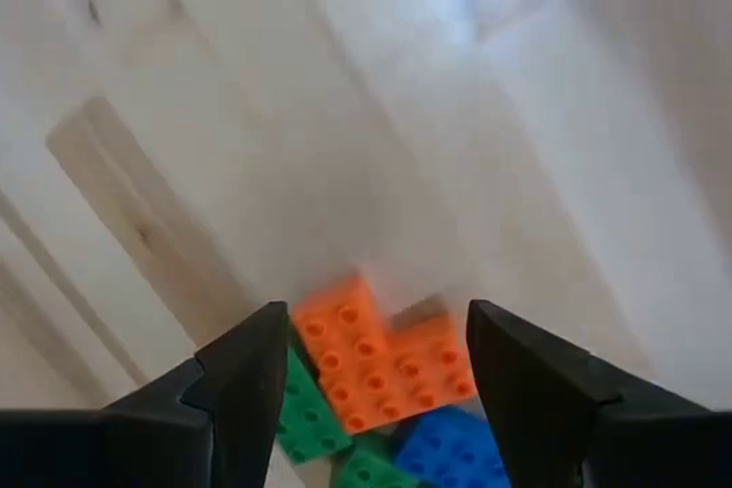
### Were the wrist camera rolled upside down about its lens axis, would the blue block at <449, 456> show up to the right or left of the green block at <313, 435>?
left

### If you stood behind the lens, would the blue block at <449, 456> be on your right compared to the green block at <313, 435>?
yes

